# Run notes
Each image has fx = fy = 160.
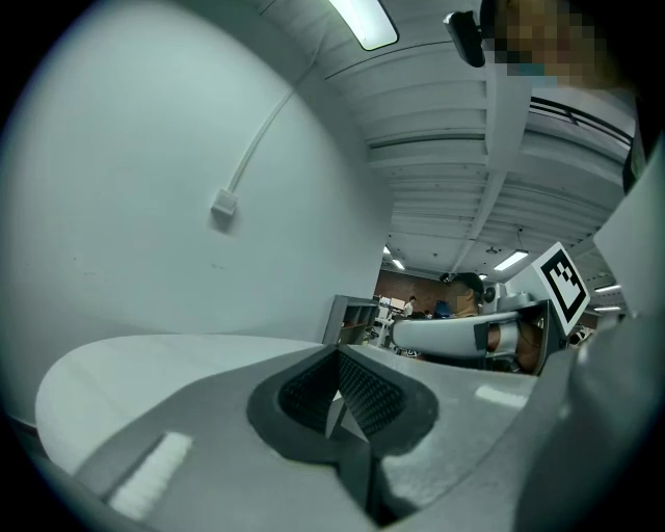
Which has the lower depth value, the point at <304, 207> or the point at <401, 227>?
The point at <304, 207>
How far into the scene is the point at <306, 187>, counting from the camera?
About 867 millimeters
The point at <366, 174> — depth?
About 1386 millimeters
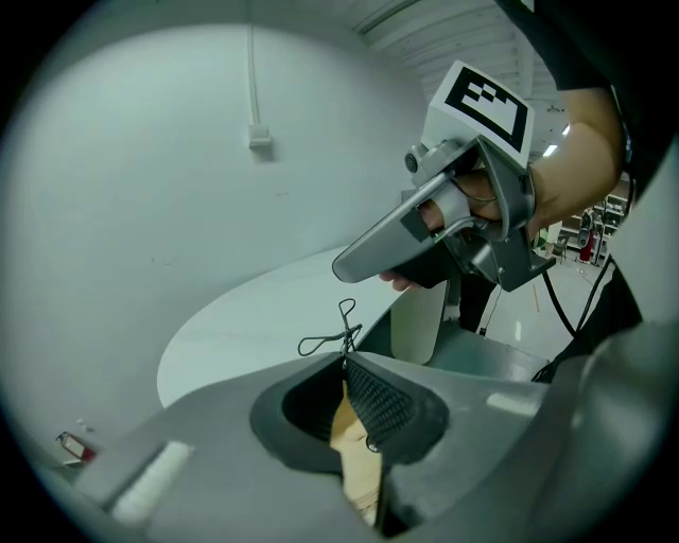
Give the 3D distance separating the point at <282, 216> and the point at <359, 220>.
About 463 millimeters
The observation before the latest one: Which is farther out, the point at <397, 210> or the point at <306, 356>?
The point at <397, 210>
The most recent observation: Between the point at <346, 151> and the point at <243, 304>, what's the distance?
About 905 millimeters
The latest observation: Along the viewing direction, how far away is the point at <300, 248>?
About 740 millimeters
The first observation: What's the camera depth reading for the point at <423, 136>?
About 1002 millimeters
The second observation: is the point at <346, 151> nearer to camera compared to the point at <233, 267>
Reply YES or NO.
NO
